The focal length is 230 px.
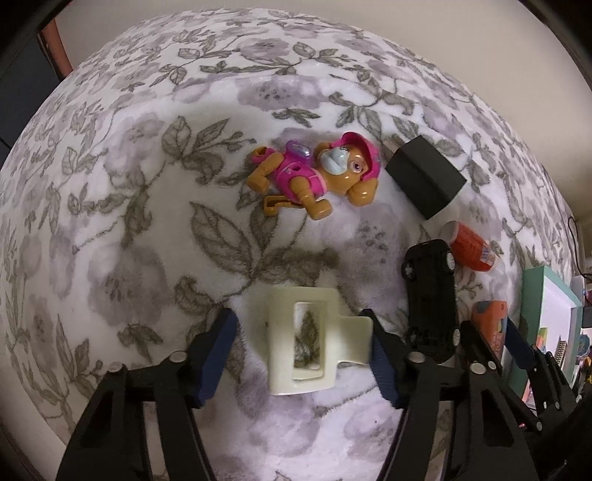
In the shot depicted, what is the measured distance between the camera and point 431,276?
0.11m

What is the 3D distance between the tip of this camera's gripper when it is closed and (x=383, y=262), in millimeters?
64

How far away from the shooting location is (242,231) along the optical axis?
13.3 cm

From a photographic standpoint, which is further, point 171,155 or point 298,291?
point 171,155

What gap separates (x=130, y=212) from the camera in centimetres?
12.7

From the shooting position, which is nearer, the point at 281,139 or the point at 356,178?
the point at 356,178

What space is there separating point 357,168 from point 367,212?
0.117 feet

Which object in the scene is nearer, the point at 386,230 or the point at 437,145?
the point at 386,230

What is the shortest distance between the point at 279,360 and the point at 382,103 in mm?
224

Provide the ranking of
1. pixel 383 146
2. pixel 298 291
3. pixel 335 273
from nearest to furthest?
pixel 298 291
pixel 335 273
pixel 383 146

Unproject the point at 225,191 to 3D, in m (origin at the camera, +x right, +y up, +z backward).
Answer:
(-0.044, 0.040, -0.137)

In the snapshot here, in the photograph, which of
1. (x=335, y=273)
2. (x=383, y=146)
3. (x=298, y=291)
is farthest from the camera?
(x=383, y=146)

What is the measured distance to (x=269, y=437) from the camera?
0.10 m

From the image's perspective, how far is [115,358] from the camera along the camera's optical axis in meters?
0.10

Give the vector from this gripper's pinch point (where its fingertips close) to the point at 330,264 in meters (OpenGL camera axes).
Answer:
(0.021, 0.029, -0.003)

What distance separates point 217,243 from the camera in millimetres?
129

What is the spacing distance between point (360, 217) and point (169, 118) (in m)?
0.18

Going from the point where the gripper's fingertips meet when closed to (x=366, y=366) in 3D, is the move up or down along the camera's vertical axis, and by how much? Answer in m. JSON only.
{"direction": "down", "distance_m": 0.034}

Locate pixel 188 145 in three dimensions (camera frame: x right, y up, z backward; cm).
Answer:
(-8.0, 8.2, -14.3)

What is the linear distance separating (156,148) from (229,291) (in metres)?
0.13

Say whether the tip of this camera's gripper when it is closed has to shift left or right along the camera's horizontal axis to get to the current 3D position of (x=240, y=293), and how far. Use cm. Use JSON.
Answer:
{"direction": "left", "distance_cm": 3.0}

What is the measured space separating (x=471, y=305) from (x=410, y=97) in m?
0.22

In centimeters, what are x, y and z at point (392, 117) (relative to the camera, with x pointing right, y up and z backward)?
(8.9, 12.4, -16.6)

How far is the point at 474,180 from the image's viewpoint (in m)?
0.16

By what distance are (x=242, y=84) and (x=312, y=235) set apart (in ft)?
0.49

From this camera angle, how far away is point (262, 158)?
0.13 metres

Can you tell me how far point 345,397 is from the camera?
0.12 metres
